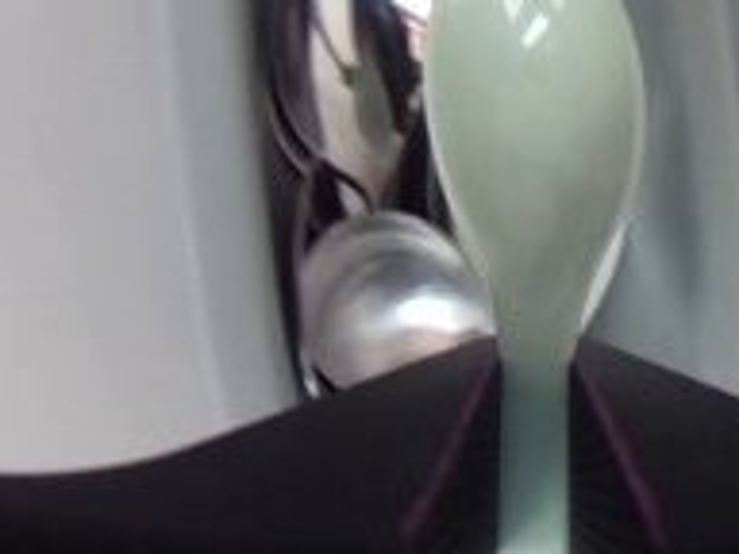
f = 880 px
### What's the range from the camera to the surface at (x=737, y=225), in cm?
Estimated at 11.4 centimeters.

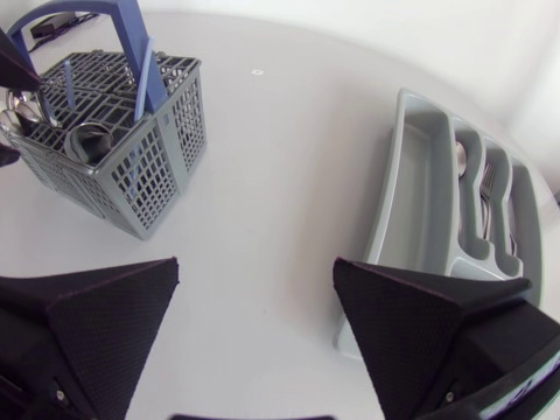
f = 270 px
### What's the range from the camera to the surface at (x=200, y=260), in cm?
Estimated at 24.1 centimeters.

